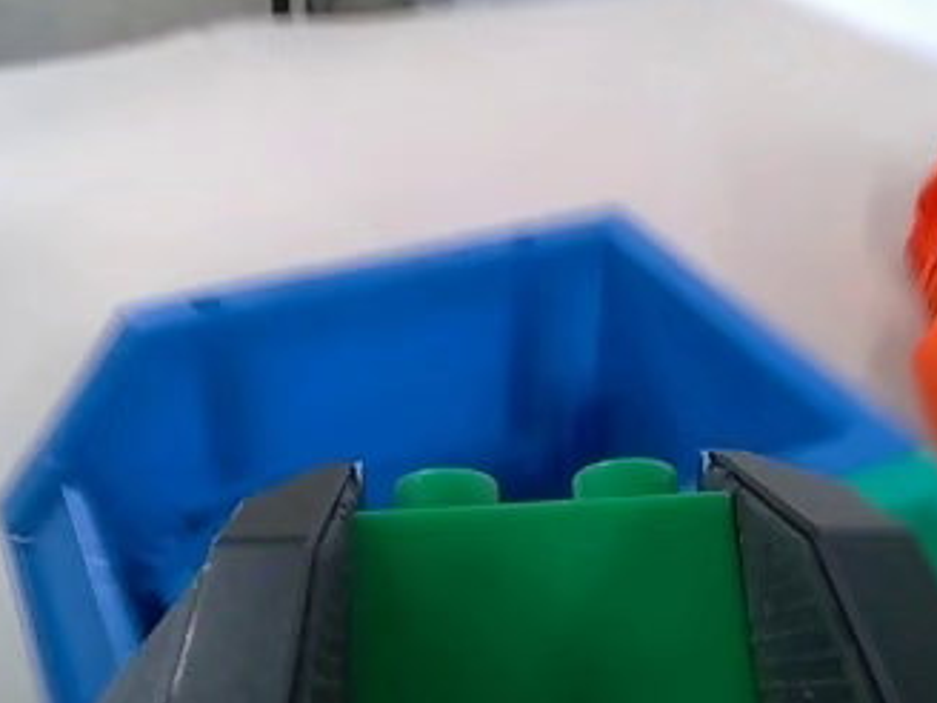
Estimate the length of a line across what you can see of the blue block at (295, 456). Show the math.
Real span ≈ 18.2 cm
Edge pixels: (12, 552), (738, 309)
Span in pixels = sqrt((738 - 12)^2 + (552 - 309)^2) = 766 px
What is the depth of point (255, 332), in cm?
27.3
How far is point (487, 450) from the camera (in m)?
0.32
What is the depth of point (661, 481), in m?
0.10
